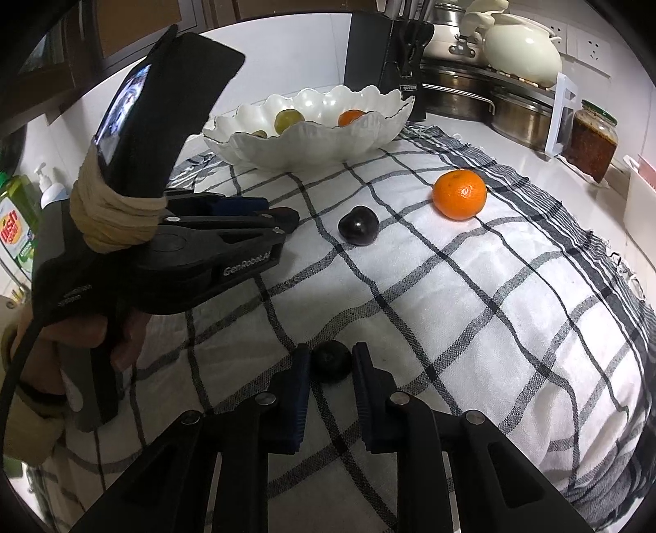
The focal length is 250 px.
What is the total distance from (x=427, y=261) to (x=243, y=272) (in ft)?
0.394

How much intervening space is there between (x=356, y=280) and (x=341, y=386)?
68 millimetres

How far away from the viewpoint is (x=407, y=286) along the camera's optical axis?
0.500ft

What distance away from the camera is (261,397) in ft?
0.256

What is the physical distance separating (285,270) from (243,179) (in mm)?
177

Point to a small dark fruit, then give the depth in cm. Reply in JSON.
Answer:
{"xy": [331, 365], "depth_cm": 11.3}

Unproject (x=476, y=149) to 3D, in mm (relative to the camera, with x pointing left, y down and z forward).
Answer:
(-202, -186, 275)

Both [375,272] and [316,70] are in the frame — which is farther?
[316,70]

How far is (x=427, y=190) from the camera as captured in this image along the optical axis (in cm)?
22.0

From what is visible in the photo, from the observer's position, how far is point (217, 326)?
0.492ft

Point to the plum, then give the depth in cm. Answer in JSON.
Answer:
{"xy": [358, 226], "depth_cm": 16.8}

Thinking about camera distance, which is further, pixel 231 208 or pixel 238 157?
pixel 238 157

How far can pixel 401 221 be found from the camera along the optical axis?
0.193m

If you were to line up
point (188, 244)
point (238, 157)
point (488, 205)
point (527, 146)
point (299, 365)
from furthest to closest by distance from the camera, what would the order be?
point (527, 146) > point (238, 157) > point (488, 205) > point (299, 365) > point (188, 244)

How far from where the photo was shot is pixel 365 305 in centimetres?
14.8

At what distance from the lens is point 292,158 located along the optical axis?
0.230 m

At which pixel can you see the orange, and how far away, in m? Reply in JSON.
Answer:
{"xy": [460, 194], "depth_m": 0.167}

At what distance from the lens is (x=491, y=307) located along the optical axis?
134 mm

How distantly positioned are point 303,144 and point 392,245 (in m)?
0.126

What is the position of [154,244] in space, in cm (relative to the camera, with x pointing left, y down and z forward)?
(6.1, -1.3, 7.0)
